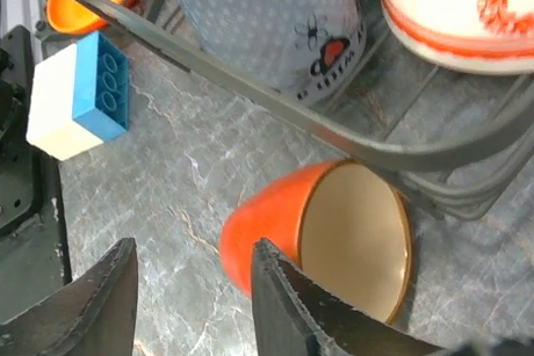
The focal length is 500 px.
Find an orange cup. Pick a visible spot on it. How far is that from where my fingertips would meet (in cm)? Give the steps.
Where the fingertips would meet: pixel (194, 247), depth ≈ 15.0 cm
Orange cup: pixel (330, 215), depth ≈ 17.0 cm
Ahead = object depth - fingertip depth = 17.0 - 15.0 = 2.0 cm
Right of the fingertips ≈ 4.6 cm
Down from the fingertips ≈ -0.8 cm
Total distance = √(ahead² + right² + down²) = √(2.0² + 4.6² + (-0.8)²) = 5.1 cm
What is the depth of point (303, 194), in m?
0.160
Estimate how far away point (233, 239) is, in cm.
19.1
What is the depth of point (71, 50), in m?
0.334
